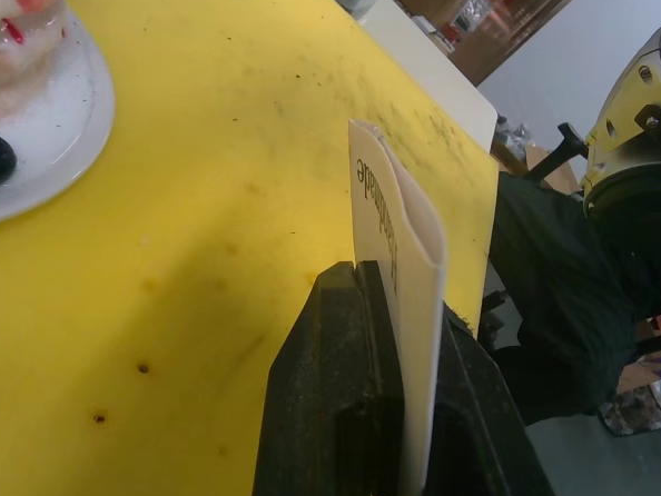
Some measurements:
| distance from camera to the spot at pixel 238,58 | 21.3 centimeters |
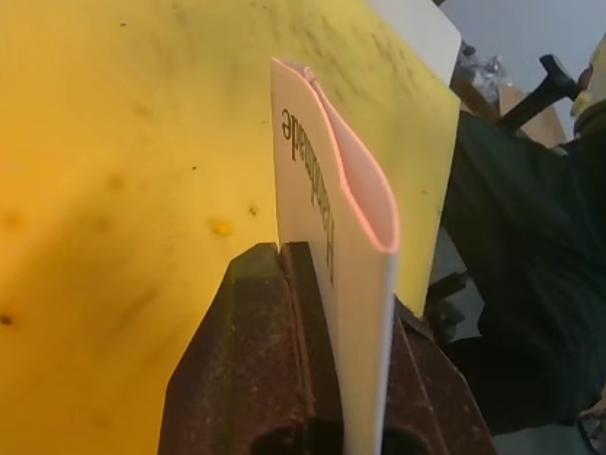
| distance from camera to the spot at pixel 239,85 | 21.7 centimeters |
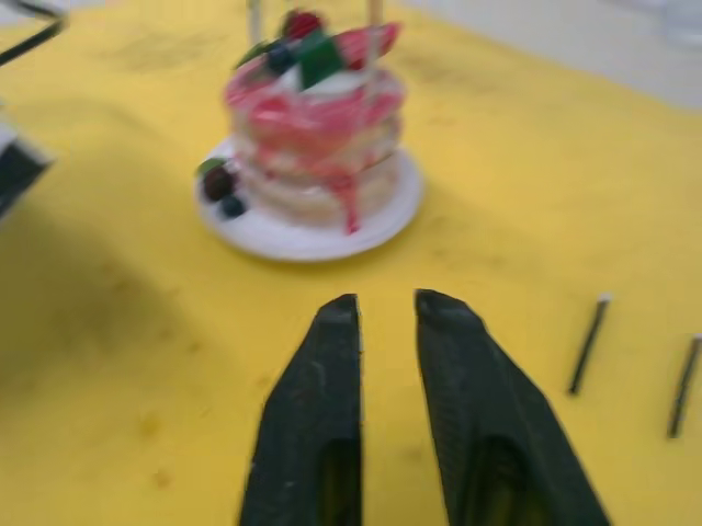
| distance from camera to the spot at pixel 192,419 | 15.5 centimeters |
